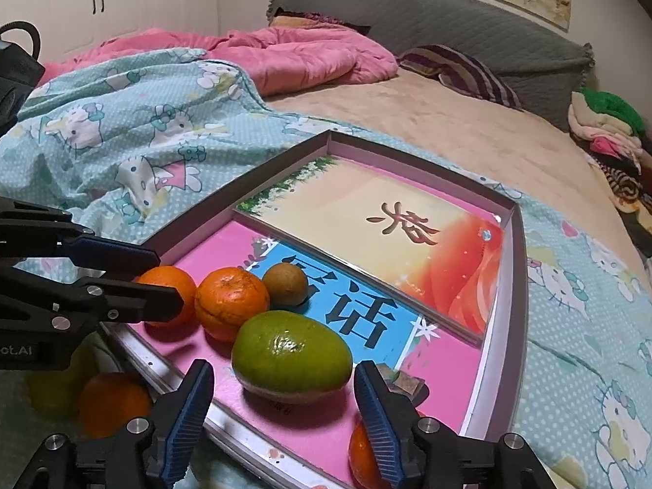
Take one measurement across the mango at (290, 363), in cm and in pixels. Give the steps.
Physical span ≈ 3.9 cm
Opposite edges: (277, 401), (307, 317)
Span in the image = sqrt((307 - 277)^2 + (401 - 317)^2) = 89 px
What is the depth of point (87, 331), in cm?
9.5
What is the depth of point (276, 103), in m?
0.50
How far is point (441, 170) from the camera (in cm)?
26.7
